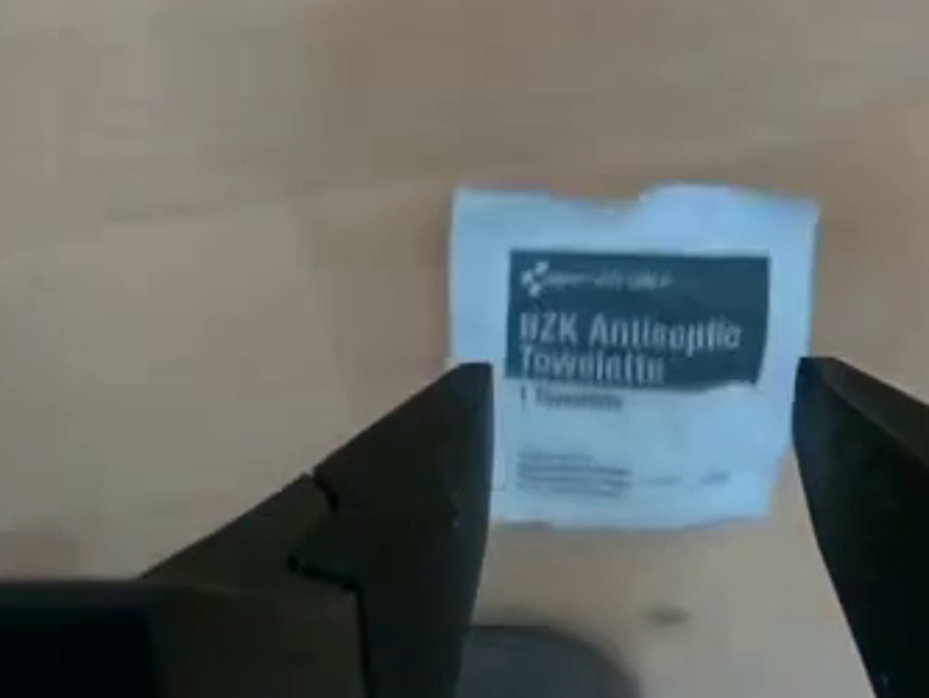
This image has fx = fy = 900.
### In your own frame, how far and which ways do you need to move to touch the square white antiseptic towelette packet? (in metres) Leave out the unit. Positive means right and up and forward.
[-0.001, 0.002, 0.021]

